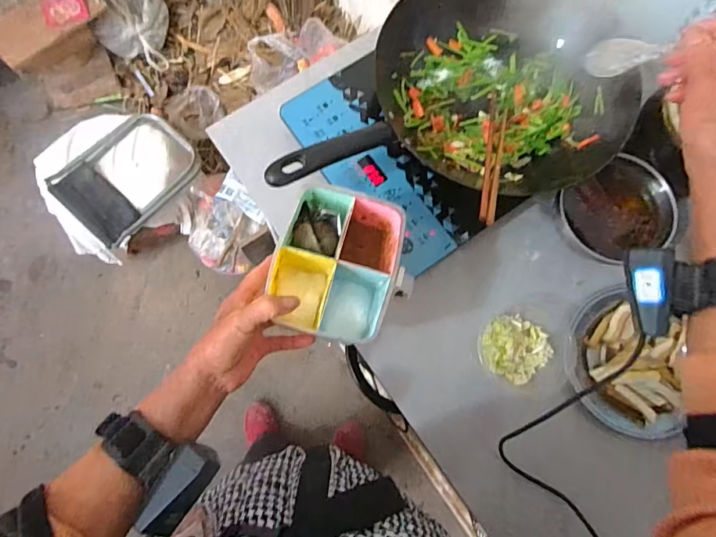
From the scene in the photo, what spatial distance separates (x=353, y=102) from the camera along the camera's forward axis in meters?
0.591

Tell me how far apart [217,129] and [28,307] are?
1022 millimetres

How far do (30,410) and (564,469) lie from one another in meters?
1.286

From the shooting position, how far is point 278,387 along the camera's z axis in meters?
1.243

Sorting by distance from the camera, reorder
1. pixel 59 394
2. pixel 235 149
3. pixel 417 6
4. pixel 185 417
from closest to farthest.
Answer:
1. pixel 185 417
2. pixel 417 6
3. pixel 235 149
4. pixel 59 394

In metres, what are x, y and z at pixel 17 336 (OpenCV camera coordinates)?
(-0.972, 0.195, 1.188)

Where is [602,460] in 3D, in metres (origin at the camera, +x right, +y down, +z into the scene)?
(0.299, 0.236, 0.553)

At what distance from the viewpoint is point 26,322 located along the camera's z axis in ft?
3.965

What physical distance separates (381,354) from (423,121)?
306mm

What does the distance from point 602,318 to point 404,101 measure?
377 mm

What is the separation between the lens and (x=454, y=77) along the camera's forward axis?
0.596 meters

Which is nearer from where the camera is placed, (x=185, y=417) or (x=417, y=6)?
(x=185, y=417)

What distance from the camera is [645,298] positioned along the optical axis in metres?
0.352

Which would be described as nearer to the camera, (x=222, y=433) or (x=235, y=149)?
(x=235, y=149)

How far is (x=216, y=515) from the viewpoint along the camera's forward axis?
0.398 metres

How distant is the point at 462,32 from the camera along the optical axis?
1.964ft

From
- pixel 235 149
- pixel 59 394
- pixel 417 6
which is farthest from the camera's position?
pixel 59 394

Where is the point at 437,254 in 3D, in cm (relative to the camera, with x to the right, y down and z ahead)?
(9.8, -1.7, 55.4)

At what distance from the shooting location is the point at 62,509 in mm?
291

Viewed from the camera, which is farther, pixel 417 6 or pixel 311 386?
pixel 311 386

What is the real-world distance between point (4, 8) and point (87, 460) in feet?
4.567

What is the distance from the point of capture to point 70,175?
3.476 ft

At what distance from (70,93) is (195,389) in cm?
144.3
